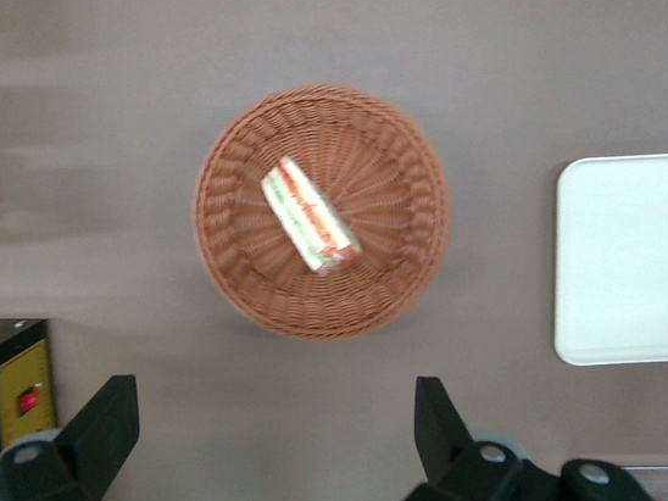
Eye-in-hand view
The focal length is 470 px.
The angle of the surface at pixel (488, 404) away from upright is 90 deg.
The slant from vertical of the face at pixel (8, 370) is 2 deg.
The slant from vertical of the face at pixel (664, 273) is 90 deg.
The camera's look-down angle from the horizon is 80 deg.
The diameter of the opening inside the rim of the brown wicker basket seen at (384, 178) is 27.5 cm.
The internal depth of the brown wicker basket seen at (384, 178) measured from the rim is 4.7 cm.
